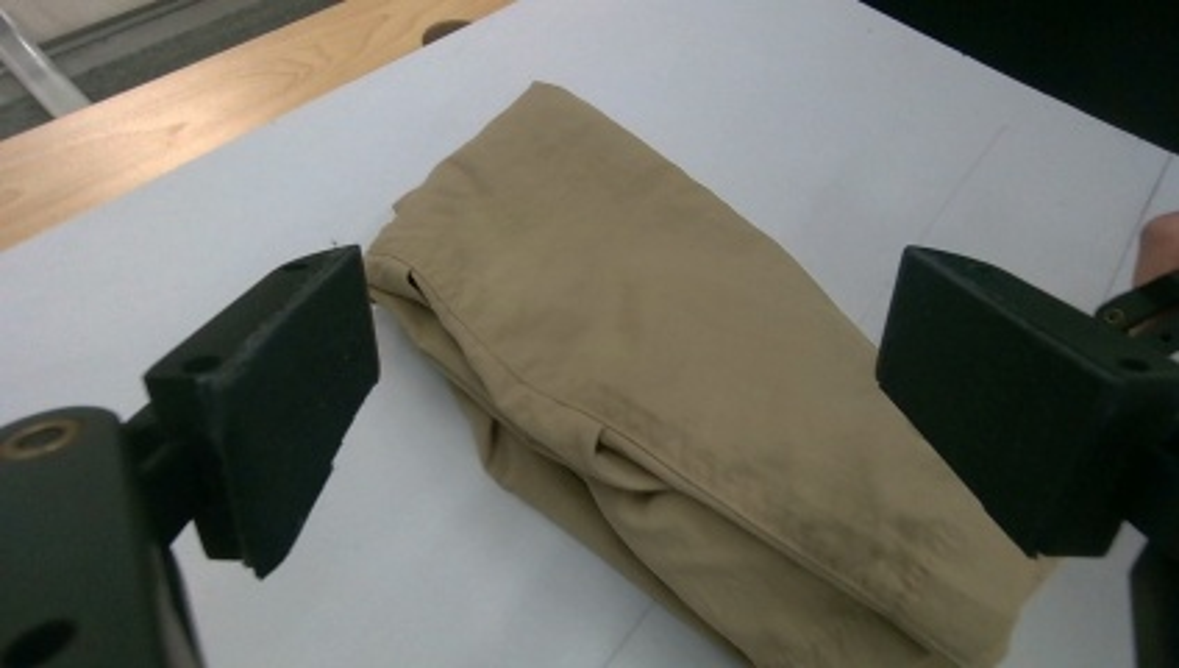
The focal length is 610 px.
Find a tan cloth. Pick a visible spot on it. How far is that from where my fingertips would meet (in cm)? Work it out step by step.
Where the fingertips would meet: at (616, 308), depth ≈ 10.8 cm
Tan cloth: at (657, 363), depth ≈ 20.2 cm
Forward = object depth - fingertip depth = 20.2 - 10.8 = 9.4 cm
Right of the fingertips ≈ 1.8 cm
Down from the fingertips ≈ 1.4 cm
Straight-line distance = sqrt(forward^2 + right^2 + down^2) = sqrt(9.4^2 + 1.8^2 + 1.4^2) = 9.7 cm
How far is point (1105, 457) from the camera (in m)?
0.065
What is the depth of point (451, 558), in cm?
21.4
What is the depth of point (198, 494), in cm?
6.6
